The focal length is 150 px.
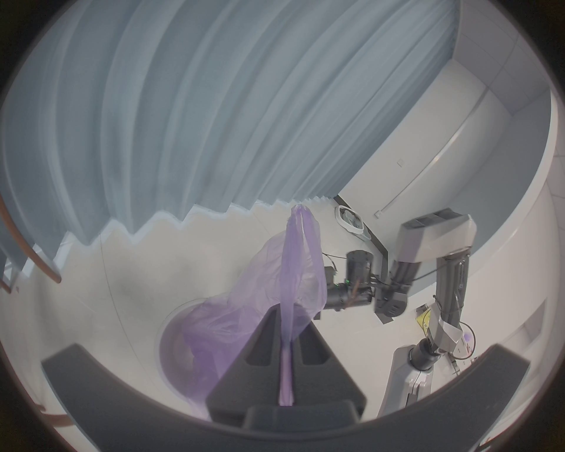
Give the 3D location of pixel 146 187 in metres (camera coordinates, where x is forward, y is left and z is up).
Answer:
(0.402, 0.456, 0.133)

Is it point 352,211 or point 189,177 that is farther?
point 352,211

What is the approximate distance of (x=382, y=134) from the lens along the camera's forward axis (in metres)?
1.35

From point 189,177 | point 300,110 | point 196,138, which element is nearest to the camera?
point 196,138

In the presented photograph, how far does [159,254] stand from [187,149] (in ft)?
1.32

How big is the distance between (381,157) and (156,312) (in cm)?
241.4

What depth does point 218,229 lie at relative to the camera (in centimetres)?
72.8

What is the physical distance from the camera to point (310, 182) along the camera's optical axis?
1214 mm

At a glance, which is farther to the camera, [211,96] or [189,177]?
[189,177]

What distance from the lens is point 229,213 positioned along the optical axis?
84.2 cm

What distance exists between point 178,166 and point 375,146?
1993 mm

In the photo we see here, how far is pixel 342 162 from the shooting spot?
1263mm

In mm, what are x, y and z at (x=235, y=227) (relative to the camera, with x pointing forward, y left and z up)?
(799, 248, -8)

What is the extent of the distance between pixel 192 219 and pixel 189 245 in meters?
0.14

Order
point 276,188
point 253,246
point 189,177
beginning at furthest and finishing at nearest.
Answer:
point 276,188 > point 253,246 > point 189,177

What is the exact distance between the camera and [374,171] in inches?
68.56

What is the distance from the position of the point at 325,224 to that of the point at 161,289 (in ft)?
4.41

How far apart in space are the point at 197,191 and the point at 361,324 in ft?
4.01

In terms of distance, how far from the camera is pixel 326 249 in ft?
3.85

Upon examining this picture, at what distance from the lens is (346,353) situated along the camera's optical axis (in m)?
0.62

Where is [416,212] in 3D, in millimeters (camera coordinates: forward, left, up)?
(1560, -1734, 186)

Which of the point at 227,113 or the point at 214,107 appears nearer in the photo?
the point at 214,107

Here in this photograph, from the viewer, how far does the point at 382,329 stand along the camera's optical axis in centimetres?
88.5
